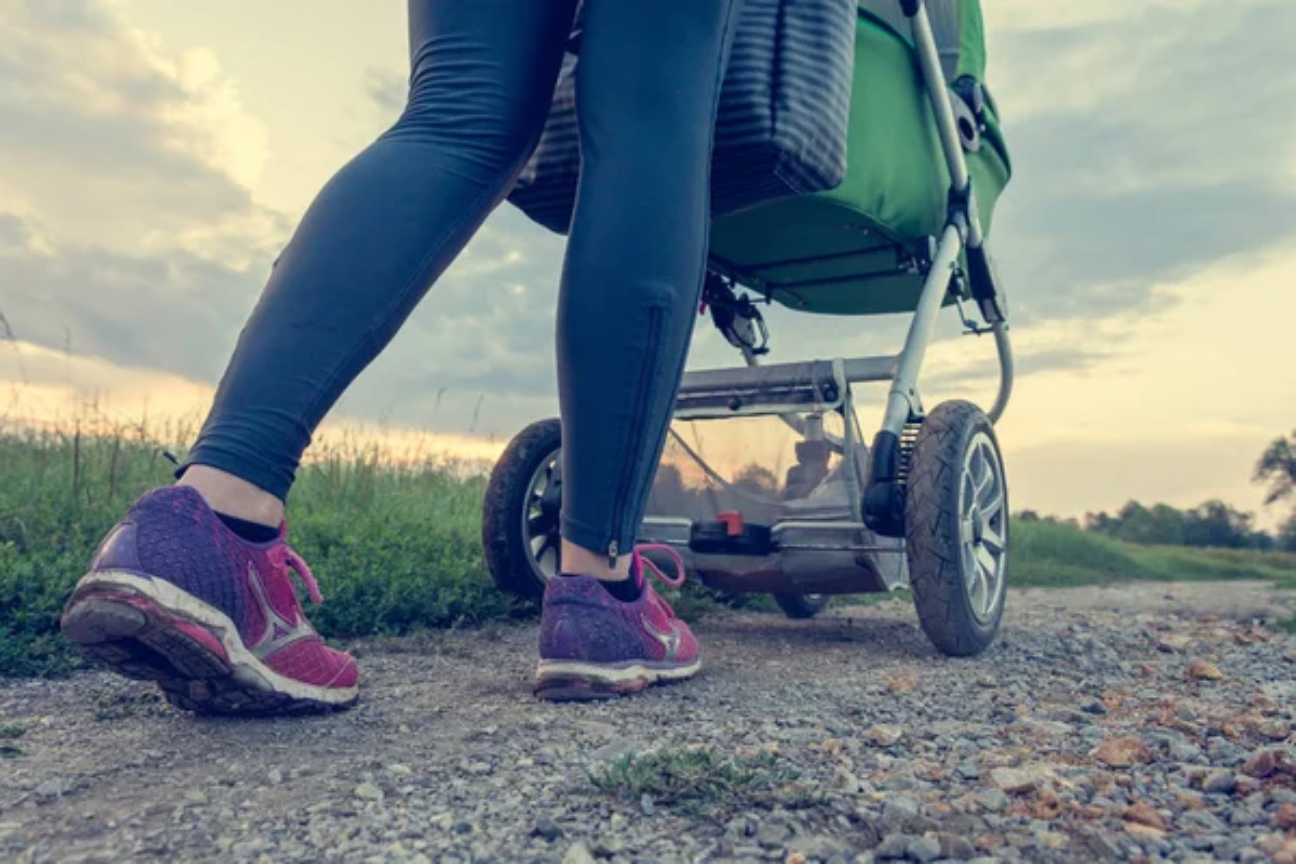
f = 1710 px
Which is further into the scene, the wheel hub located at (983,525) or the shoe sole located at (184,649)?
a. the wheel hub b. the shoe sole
a
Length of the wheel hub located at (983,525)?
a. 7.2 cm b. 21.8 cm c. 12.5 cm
b
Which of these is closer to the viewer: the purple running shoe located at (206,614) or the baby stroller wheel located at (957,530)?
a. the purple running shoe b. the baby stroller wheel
a
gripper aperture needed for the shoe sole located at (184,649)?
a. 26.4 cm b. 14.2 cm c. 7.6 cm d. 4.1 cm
c
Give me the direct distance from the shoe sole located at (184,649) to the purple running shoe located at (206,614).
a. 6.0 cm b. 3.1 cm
b
